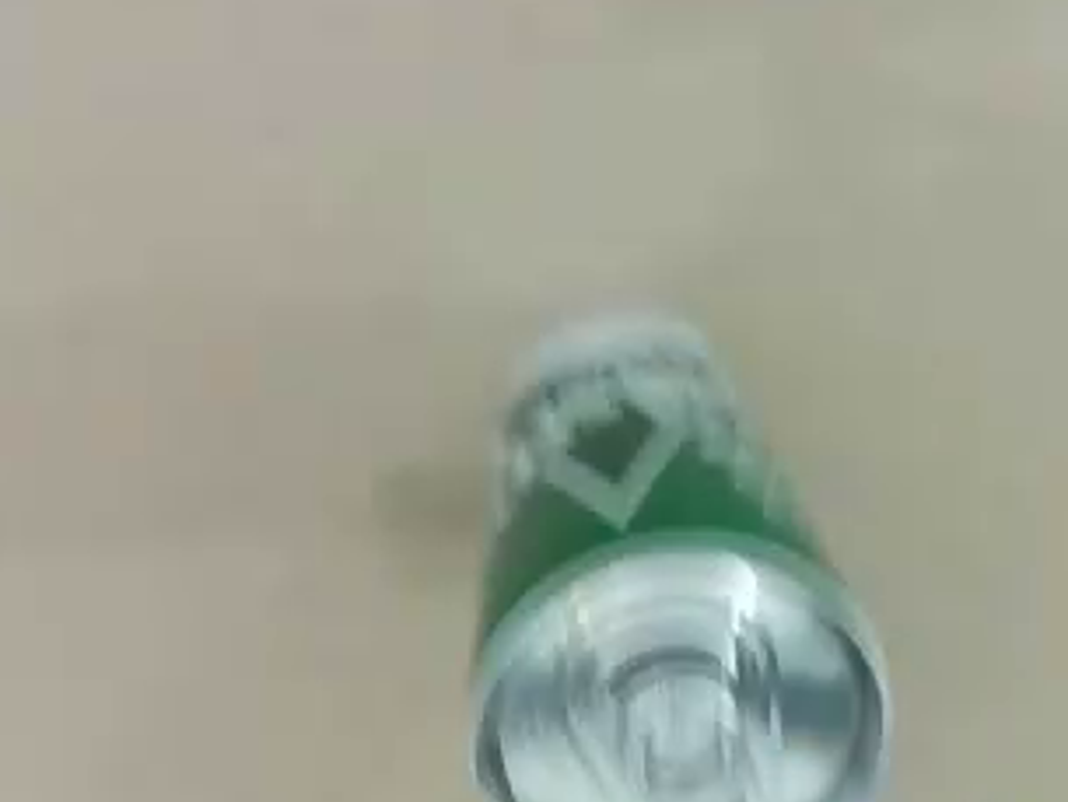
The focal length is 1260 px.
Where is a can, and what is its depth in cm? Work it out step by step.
Location: (677, 670)
Edges: (481, 618), (863, 618)
Size in pixels = 863 − 481 = 382 px
Real size ≈ 4.7 cm
Depth = focal length × real size / size in pixels = 1260 × 4.7 / 382 = 15.5 cm
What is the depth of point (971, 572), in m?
0.298
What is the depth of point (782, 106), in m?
0.253
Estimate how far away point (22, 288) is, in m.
0.252
